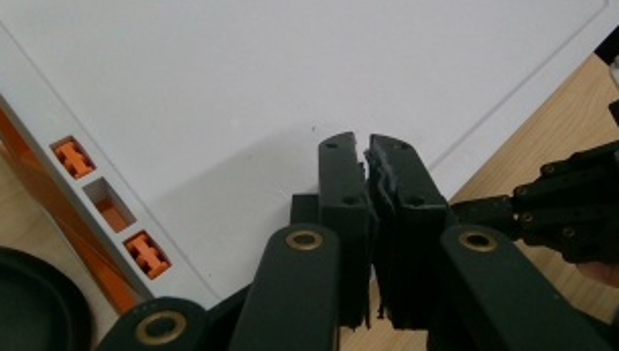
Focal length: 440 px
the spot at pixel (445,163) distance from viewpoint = 12 centimetres.
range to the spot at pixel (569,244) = 23 centimetres.
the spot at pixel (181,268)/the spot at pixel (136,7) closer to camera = The spot at pixel (181,268).
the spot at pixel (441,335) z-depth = 7 centimetres.
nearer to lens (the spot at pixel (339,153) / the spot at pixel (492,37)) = The spot at pixel (339,153).
